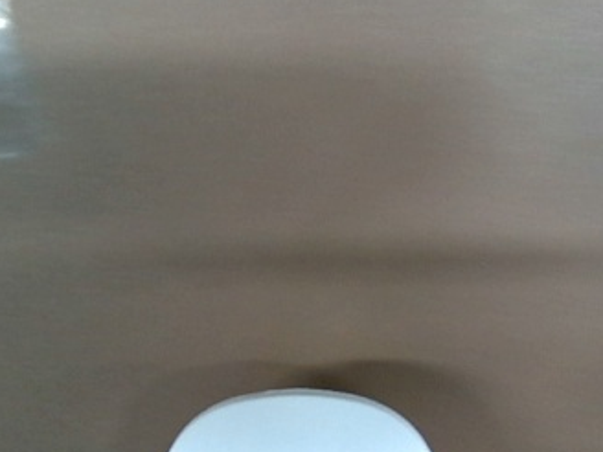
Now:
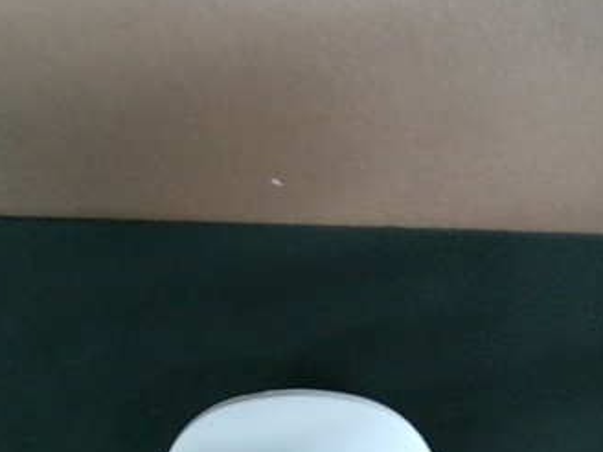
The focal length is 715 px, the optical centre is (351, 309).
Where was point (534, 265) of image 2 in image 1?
out of view
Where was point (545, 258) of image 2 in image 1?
out of view
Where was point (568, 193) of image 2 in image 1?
out of view
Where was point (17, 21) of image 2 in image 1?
out of view
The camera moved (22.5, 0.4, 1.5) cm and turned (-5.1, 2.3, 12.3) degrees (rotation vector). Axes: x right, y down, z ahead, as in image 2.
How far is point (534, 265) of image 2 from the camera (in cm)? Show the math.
Match in image 1: out of view, so can't triangulate
Depth ≈ 17.3 cm
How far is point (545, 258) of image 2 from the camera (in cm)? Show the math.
Match in image 1: out of view, so can't triangulate
Depth ≈ 17.3 cm
